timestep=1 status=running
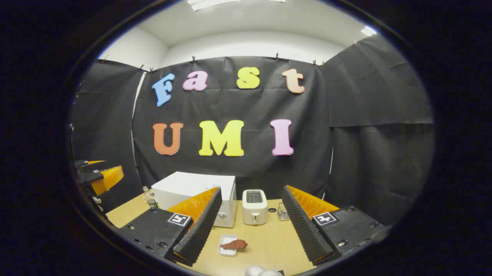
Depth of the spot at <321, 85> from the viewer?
86.3 centimetres.
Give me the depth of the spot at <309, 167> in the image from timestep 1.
88.4 centimetres.
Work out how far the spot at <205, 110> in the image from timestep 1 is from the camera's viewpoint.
92.0 centimetres.
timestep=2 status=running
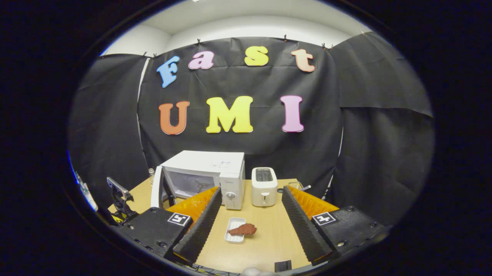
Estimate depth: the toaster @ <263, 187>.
51.4 centimetres.
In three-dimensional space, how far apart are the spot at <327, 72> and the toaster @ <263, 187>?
110.6 centimetres.
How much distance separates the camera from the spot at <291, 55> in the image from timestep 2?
74.6 centimetres.
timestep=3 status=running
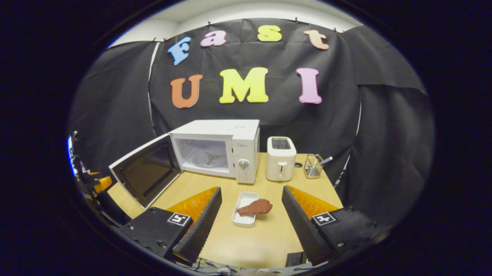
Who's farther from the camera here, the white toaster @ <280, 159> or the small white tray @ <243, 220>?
The white toaster.
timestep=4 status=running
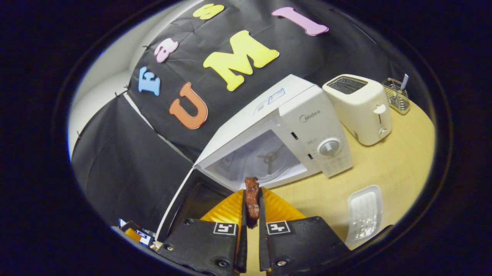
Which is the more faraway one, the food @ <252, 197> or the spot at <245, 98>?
The spot at <245, 98>.
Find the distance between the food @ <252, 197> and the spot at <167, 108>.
99.0 centimetres.
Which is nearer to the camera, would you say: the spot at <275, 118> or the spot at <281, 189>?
The spot at <275, 118>.
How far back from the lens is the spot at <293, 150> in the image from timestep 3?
49.5 centimetres.
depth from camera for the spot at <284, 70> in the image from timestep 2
78.6 centimetres.
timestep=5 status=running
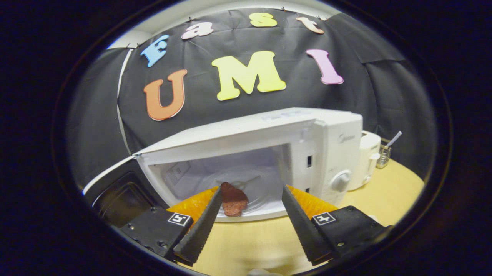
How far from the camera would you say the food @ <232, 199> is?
28.1 centimetres.
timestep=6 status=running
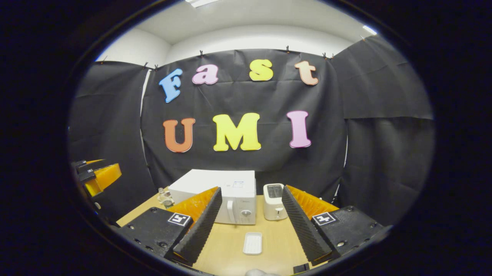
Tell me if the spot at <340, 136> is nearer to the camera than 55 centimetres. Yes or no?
No.
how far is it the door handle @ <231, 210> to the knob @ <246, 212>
7.7 centimetres.
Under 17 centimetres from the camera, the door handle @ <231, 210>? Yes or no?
No.
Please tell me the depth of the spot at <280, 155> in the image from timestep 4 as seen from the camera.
41.5 centimetres.
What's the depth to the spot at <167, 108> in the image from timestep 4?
78.2 centimetres.
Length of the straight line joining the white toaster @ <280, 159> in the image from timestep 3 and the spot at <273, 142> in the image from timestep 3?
13.5 centimetres.
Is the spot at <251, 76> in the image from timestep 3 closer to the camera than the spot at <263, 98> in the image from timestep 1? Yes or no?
Yes.
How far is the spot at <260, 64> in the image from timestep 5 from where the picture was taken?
54.2 centimetres.
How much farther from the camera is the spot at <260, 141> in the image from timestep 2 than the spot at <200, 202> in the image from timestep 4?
61.3 centimetres.
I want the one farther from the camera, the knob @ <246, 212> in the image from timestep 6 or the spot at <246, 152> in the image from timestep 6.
The spot at <246, 152> in the image from timestep 6.
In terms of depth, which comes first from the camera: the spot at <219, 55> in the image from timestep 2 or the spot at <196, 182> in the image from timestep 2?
The spot at <196, 182> in the image from timestep 2.
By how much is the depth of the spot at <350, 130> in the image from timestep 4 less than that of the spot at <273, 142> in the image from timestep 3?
29.7 centimetres.
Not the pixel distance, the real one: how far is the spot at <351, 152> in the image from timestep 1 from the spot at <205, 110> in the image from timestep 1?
118.0 centimetres.
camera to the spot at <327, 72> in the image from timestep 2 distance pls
71.4 centimetres.
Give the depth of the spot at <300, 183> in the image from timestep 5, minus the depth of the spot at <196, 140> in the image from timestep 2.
-74.8 centimetres.
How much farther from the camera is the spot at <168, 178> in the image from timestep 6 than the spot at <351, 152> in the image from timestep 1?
31.5 centimetres.
